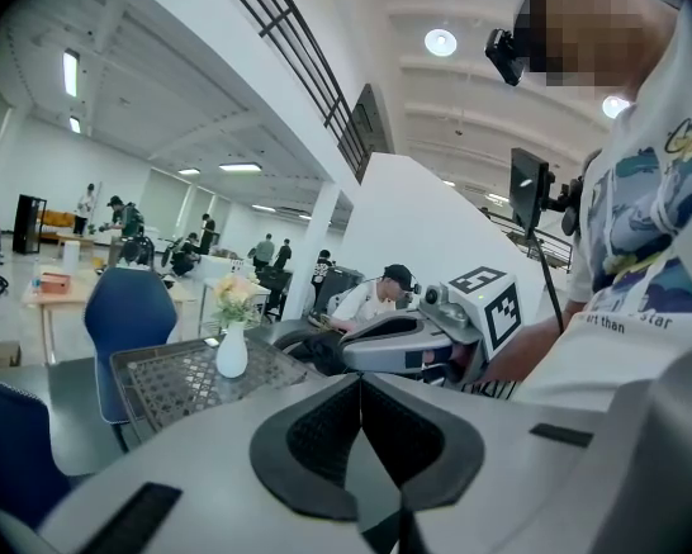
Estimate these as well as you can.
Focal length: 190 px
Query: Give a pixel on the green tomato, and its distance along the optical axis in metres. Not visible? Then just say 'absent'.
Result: absent
